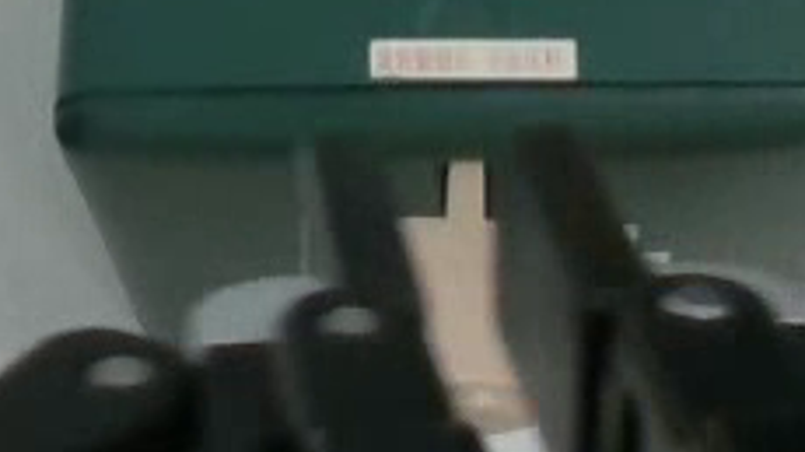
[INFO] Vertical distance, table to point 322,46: 15 cm
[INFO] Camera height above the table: 45 cm
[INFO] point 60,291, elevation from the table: 0 cm
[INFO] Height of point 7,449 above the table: 31 cm
